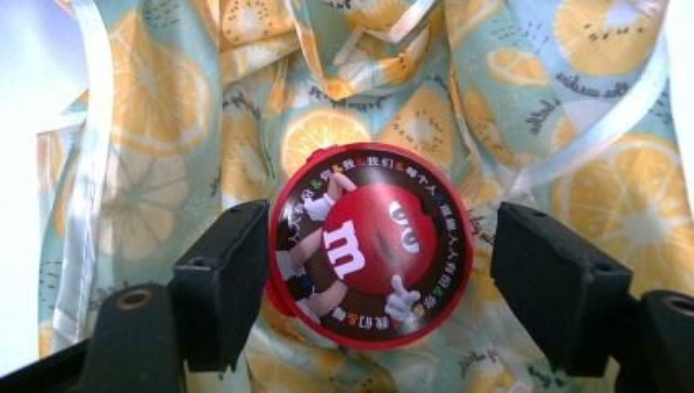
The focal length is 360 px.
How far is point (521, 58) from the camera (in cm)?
13.9
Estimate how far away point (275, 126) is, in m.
0.184
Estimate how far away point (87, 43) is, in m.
0.123
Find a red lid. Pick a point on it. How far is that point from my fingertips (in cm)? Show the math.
Where the fingertips would meet: at (374, 217), depth ≈ 11.2 cm
Red lid: at (370, 246), depth ≈ 10.6 cm
Forward = object depth − fingertip depth = 10.6 − 11.2 = -0.6 cm
Right of the fingertips ≈ -0.2 cm
Down from the fingertips ≈ 0.8 cm
Straight-line distance = √(forward² + right² + down²) = √((-0.6)² + (-0.2)² + 0.8²) = 1.0 cm
